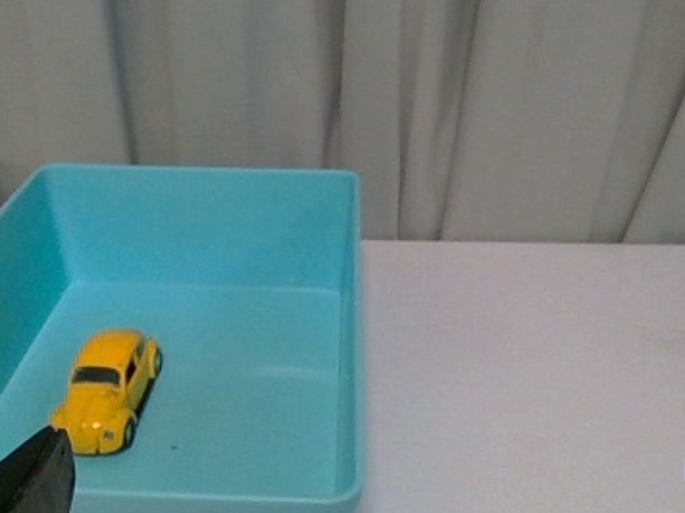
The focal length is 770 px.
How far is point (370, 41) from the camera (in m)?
0.570
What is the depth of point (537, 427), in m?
0.476
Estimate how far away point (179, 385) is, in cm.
49.9
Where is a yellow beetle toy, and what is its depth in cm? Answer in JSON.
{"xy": [110, 390], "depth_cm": 43.4}
